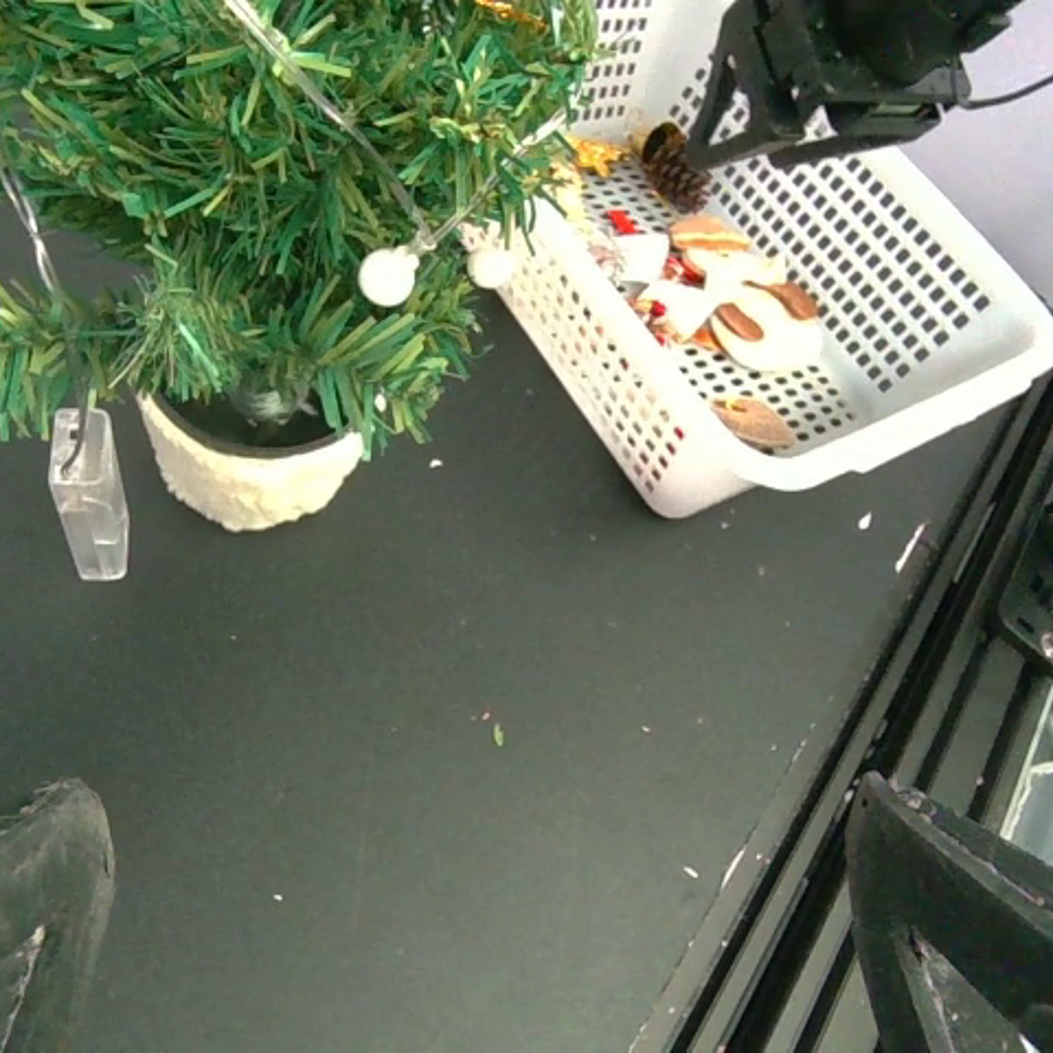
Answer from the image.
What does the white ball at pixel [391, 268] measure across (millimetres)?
Something like 16 millimetres.
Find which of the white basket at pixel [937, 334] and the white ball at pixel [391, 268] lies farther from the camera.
The white basket lies farther out.
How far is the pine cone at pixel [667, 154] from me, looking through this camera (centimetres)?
Approximately 57.8 centimetres.
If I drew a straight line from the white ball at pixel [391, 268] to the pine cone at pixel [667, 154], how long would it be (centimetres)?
Roughly 41.9 centimetres in a straight line.
